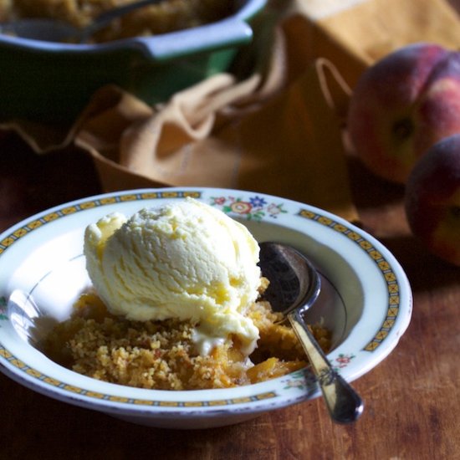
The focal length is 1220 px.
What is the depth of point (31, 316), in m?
0.562
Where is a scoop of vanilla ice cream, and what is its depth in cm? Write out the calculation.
Position in the image: (178, 268)
Opposite edges: (84, 237), (257, 295)
Size in the image = sqrt((257 - 84)^2 + (295 - 237)^2) = 182 px
Real size: about 8.3 cm
Depth = focal length * real size / size in the image = 1220 * 8.3 / 182 = 55.6 cm
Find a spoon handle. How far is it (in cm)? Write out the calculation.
Position in the image: (327, 375)
Opposite edges: (291, 312), (353, 421)
Size in the image = sqrt((353 - 291)^2 + (421 - 312)^2) = 125 px
Real size: about 5.0 cm
Depth = focal length * real size / size in the image = 1220 * 5.0 / 125 = 48.8 cm
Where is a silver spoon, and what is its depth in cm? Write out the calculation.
Position in the image: (293, 305)
Opposite edges: (271, 242), (348, 422)
Size in the image = sqrt((348 - 271)^2 + (422 - 242)^2) = 196 px
Real size: about 9.3 cm
Depth = focal length * real size / size in the image = 1220 * 9.3 / 196 = 57.9 cm
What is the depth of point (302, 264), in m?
0.592
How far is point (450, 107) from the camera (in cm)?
73.0
